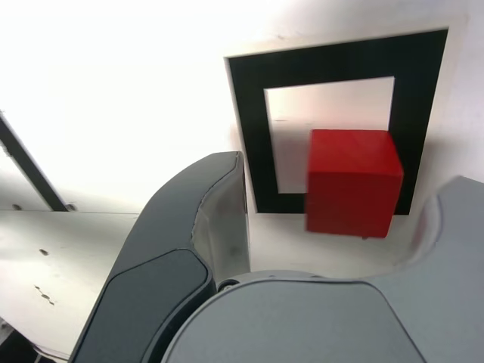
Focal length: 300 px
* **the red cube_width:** 40 mm
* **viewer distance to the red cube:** 131 mm
